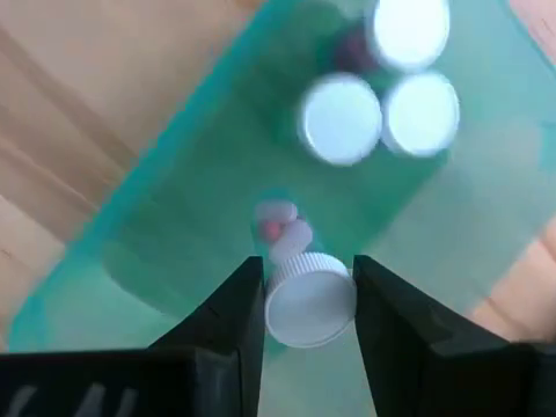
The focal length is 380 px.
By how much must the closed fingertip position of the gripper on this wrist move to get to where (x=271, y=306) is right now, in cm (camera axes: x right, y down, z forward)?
(-1.2, 0.5, -1.7)

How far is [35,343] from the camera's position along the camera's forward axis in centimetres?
17.7

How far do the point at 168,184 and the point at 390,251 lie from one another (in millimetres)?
120

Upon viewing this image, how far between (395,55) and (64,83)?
131mm

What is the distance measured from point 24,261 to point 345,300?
0.493 feet

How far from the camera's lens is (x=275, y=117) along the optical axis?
17.4cm

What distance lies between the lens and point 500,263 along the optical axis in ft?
0.717

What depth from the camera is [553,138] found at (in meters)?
0.207

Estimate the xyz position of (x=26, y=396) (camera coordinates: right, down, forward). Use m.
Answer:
(-0.024, 0.018, 0.036)

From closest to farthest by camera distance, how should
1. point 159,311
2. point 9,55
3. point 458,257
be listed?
point 9,55 → point 159,311 → point 458,257

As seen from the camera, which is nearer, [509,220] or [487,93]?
[487,93]

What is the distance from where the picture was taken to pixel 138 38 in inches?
6.16

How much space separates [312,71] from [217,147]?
2.20 inches

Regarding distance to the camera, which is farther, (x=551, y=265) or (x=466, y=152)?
(x=551, y=265)

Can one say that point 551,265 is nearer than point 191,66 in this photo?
No

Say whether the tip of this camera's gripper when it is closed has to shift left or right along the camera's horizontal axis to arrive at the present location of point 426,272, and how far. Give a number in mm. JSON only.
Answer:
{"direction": "right", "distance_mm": 73}

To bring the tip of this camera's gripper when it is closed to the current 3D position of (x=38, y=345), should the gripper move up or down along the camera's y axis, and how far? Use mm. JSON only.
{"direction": "down", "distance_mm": 47}

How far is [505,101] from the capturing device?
196mm

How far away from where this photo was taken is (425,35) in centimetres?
11.8

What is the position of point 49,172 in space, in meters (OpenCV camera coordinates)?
(-0.099, -0.016, 0.162)

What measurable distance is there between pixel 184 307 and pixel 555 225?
216 mm

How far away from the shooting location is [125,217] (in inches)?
6.77

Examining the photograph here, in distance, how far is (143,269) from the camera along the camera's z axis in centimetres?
17.9

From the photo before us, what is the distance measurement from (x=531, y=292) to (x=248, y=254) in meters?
0.175

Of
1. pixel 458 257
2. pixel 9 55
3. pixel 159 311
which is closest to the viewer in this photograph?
pixel 9 55

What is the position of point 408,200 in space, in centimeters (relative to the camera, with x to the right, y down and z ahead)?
(6.9, -0.4, 19.8)

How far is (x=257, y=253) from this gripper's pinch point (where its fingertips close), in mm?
81
